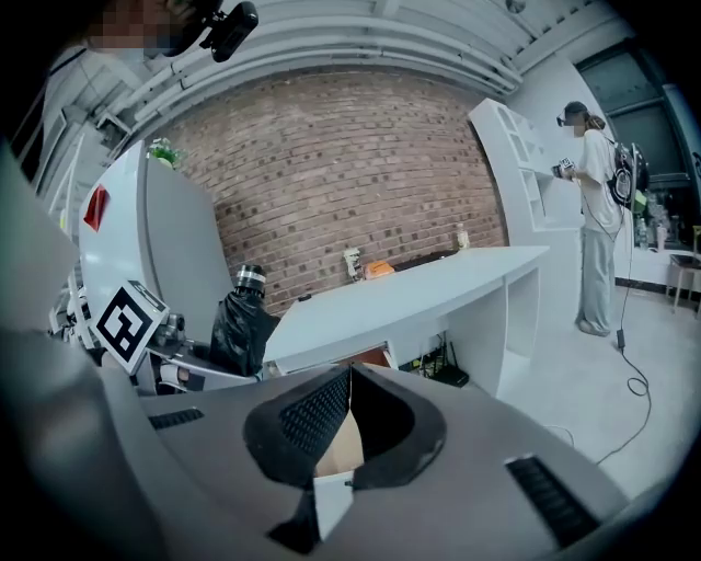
Question: When you look at this photo, can you tell me which of the two, point [459, 320] or point [491, 261], is positioned farther away from the camera that took it?
Answer: Point [459, 320].

Question: When you look at this photo, can you tell me which of the two, point [402, 207] or point [289, 396], is positioned farther away from the camera that took it?
Answer: Point [402, 207].

Question: Please report the distance between the lens and point [244, 163]. (in centimetres)
Answer: ~79.1cm.

Question: Could you estimate how far point [416, 276] is from the camera (centimetres)?
Answer: ~70.4cm.

Question: Quick one: depth of point [223, 156] (centimetres)?
Answer: ~75.5cm.

